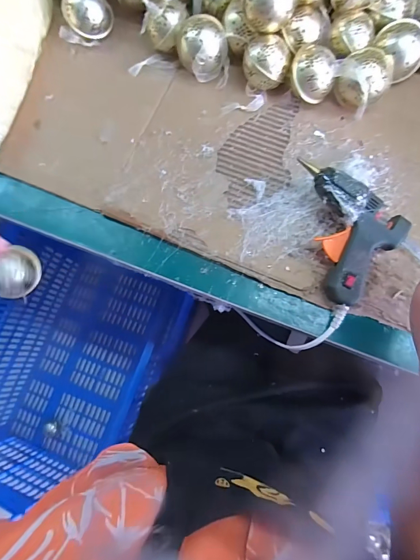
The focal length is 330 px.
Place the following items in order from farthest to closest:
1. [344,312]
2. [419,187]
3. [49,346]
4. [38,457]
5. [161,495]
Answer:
[49,346] > [38,457] > [419,187] > [344,312] > [161,495]

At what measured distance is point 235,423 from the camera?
46.0 centimetres

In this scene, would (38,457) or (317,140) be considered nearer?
(317,140)

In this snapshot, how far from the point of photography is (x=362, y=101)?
1.227 ft

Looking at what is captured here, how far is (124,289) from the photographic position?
1.125 meters

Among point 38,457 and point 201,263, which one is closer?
point 201,263

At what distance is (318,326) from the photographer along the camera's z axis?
355 mm

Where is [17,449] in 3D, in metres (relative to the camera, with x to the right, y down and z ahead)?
(-0.567, 0.497, 0.968)

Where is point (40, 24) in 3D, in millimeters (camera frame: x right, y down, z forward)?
(-224, -337, 435)

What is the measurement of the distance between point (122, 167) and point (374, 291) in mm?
327

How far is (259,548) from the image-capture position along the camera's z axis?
0.255 m

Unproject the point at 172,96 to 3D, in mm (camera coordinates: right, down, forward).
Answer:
(-49, -237, 427)

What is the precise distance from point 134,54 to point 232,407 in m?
0.500

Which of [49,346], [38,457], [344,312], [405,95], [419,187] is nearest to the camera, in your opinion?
[344,312]

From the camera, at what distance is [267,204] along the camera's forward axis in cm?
38.2

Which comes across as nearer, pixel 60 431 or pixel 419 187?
pixel 419 187

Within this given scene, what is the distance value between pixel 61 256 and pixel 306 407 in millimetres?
850

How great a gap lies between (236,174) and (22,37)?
321mm

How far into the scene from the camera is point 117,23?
448mm

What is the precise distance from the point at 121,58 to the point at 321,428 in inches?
22.98

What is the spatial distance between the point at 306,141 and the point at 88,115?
0.924 feet

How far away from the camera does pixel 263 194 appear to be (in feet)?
1.265

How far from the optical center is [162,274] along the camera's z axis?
0.380 meters
